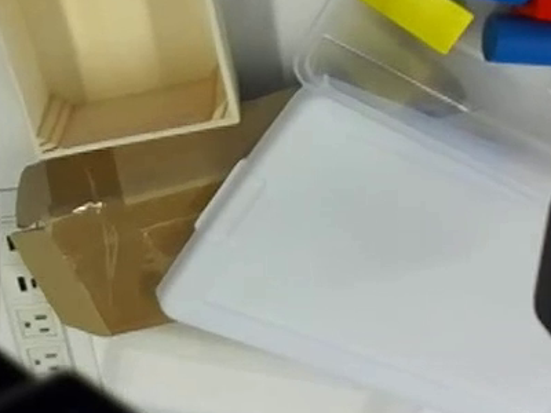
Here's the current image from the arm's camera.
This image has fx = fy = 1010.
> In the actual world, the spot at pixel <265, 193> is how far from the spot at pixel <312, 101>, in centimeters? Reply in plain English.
roughly 7.3 centimeters
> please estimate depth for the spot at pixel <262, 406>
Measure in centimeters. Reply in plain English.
Close to 81.0 centimeters.
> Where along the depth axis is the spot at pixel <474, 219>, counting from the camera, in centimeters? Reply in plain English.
63.0 centimeters, roughly.
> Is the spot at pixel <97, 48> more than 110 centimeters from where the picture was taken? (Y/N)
N
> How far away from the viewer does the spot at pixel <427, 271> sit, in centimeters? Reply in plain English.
Depth: 65.1 centimeters.
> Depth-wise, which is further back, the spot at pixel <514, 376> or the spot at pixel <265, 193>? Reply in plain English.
It would be the spot at pixel <514, 376>.
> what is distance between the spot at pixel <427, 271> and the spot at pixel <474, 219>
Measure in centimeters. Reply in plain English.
About 4.5 centimeters.
